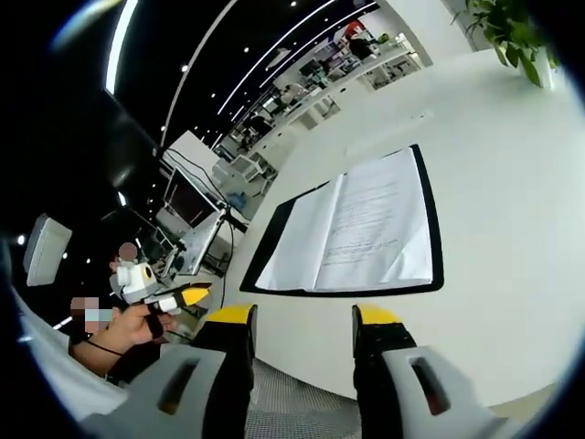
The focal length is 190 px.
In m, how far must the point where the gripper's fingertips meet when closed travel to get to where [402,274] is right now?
0.150

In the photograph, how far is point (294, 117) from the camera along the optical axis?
243.4 centimetres

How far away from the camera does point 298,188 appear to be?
2.132ft

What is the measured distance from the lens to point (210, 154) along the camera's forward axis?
4.128 metres

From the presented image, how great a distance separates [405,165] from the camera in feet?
1.088

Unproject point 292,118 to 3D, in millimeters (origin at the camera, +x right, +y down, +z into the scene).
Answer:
(-110, -1513, 2488)

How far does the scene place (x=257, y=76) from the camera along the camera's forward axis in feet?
13.881

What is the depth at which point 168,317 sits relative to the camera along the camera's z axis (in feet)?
0.907

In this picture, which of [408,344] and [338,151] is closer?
[408,344]

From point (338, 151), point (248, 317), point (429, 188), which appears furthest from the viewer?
point (338, 151)

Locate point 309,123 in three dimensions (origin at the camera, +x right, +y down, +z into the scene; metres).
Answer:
(0.148, -1.672, 2.937)

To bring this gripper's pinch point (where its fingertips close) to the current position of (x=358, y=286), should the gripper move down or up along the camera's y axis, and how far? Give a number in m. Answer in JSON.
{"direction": "down", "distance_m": 0.026}

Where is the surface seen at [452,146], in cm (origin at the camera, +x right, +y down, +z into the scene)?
(29.2, -14.9, 26.6)

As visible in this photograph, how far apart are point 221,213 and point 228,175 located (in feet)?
11.015

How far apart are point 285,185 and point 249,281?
42.6 cm

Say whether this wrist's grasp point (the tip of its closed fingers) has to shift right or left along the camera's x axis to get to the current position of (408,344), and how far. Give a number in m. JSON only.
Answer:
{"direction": "right", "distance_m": 0.042}

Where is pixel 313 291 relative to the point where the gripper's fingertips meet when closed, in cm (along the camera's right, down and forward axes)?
(1.9, 5.3, 18.9)

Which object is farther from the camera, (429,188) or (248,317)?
(429,188)

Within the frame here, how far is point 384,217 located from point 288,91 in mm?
5753

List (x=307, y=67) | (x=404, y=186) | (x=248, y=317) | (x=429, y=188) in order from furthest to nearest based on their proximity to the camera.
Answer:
(x=307, y=67)
(x=404, y=186)
(x=429, y=188)
(x=248, y=317)

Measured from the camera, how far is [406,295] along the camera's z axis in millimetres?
201

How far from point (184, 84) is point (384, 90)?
3490mm

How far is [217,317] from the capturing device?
0.283 feet

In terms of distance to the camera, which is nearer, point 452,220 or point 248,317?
point 248,317

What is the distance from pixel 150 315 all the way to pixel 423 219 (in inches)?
19.37

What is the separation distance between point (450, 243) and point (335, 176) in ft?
1.225

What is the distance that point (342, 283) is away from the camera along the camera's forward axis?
0.275m
